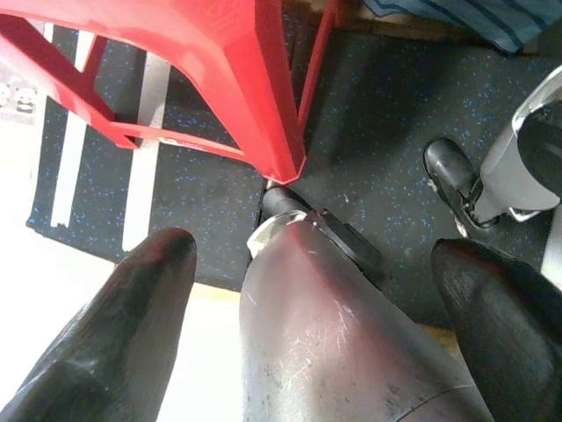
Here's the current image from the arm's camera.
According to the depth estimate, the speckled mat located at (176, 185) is 652 mm from the camera.
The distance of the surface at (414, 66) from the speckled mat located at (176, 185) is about 472 mm.
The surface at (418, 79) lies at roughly 626 mm from the camera.
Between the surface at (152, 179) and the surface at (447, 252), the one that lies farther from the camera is the surface at (152, 179).
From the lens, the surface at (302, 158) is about 604 mm away.
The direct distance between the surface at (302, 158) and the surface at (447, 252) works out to 522 mm.
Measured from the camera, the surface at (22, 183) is 600 mm away.
